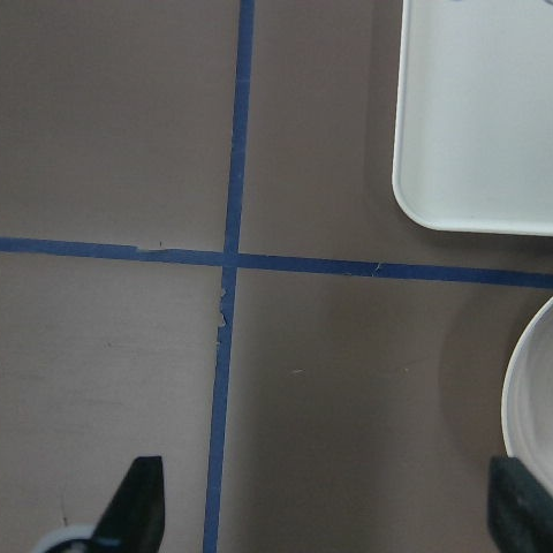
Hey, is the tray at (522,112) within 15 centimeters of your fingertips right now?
No
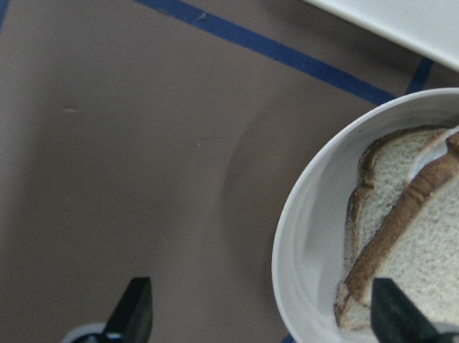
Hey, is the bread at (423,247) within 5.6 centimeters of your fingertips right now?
No
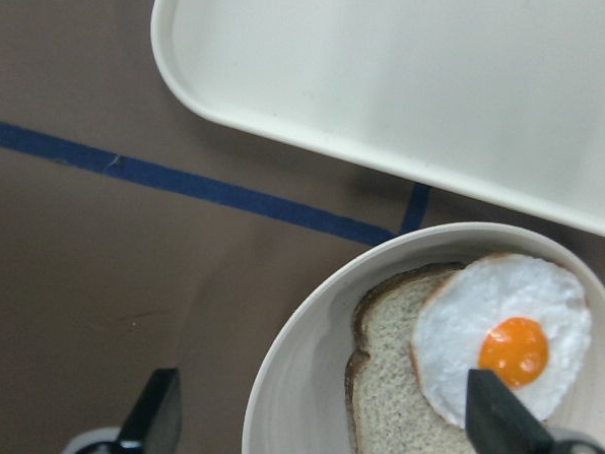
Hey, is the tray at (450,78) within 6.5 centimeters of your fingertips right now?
No
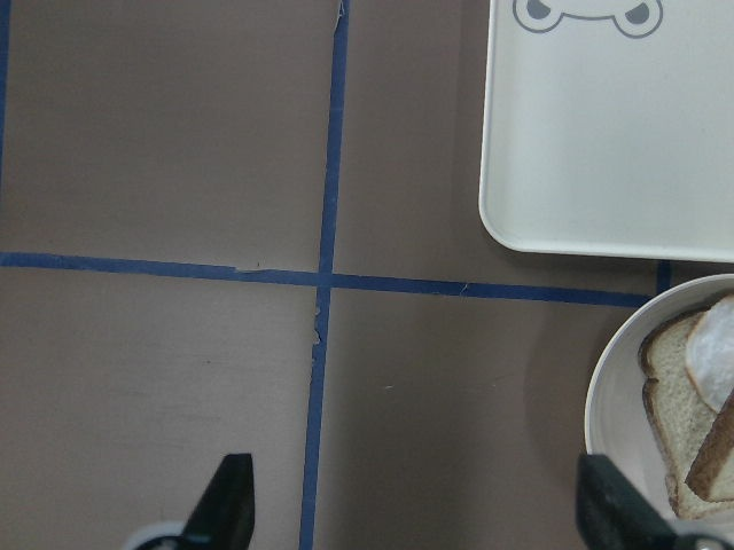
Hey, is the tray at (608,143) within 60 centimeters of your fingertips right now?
Yes
